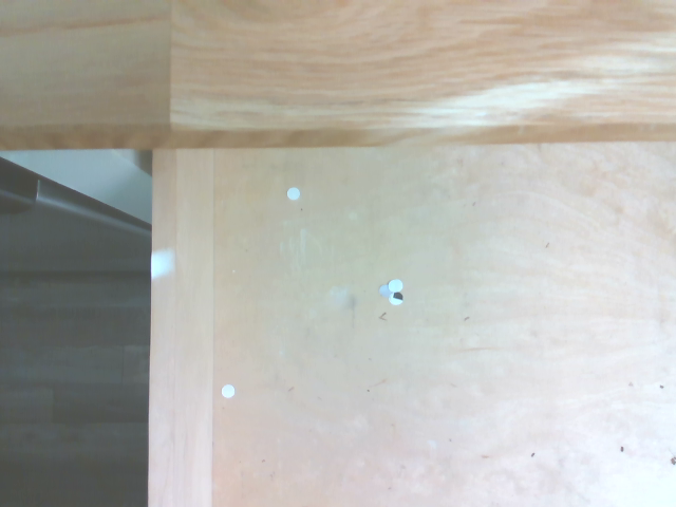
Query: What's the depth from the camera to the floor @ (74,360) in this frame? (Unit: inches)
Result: 48.4 in, roughly.
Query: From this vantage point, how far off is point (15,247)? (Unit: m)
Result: 1.238 m from the camera.
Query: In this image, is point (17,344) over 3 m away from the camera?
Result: No
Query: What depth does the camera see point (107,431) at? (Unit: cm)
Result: Roughly 122.1 cm from the viewpoint.
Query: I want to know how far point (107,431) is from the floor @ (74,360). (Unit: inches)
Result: Around 5.8 in, point to point.
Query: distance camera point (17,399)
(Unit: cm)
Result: I'd estimate 122.9 cm.
